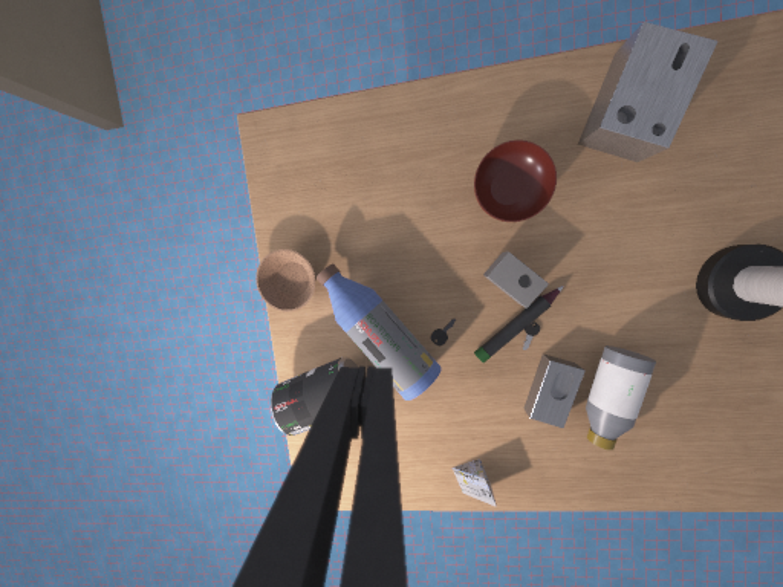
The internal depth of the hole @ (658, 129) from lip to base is 1.1 cm.
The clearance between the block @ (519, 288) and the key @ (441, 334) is 6.8 cm.
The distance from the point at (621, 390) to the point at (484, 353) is 15.8 cm.
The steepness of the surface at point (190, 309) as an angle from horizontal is 0°.
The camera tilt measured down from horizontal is 80°.
